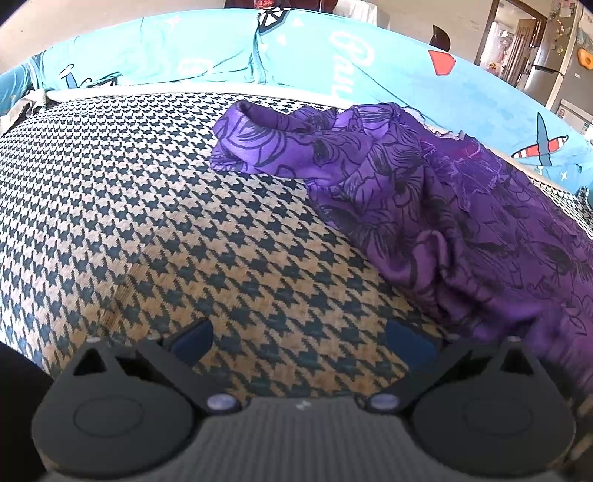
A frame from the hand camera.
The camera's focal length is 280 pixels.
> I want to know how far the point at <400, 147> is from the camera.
29.2 centimeters.
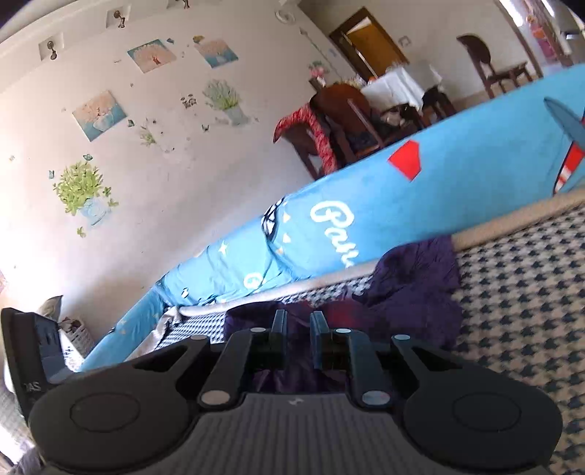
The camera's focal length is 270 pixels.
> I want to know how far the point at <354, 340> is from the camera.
8.9 centimeters.
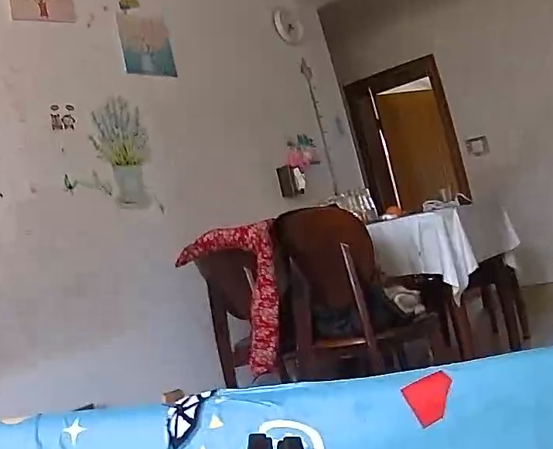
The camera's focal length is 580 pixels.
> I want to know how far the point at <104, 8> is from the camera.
229.3 centimeters.
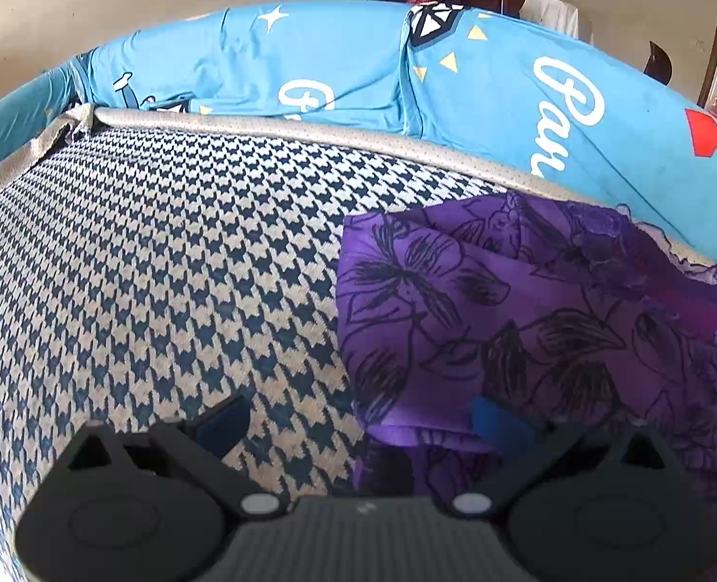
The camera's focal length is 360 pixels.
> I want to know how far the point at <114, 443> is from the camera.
6.7 centimeters.
